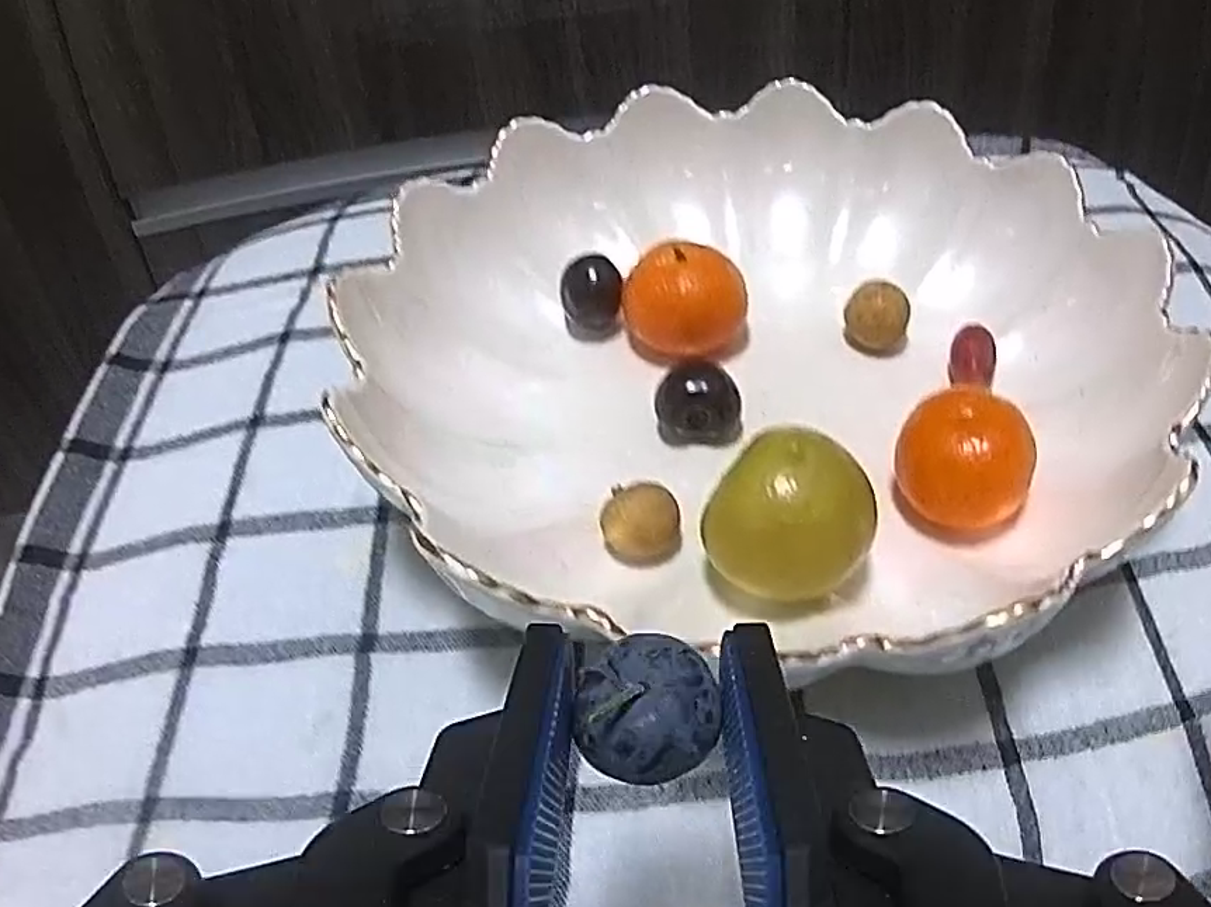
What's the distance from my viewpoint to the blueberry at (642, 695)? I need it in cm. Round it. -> 11cm.
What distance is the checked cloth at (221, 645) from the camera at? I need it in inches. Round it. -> I'd estimate 10in.
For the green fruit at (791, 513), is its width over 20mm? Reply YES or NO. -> YES
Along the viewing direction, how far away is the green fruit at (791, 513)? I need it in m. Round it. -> The depth is 0.22m.
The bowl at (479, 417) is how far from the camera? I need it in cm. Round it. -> The camera is 29cm from the bowl at (479, 417).
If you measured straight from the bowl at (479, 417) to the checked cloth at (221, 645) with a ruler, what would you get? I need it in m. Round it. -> 0.12m
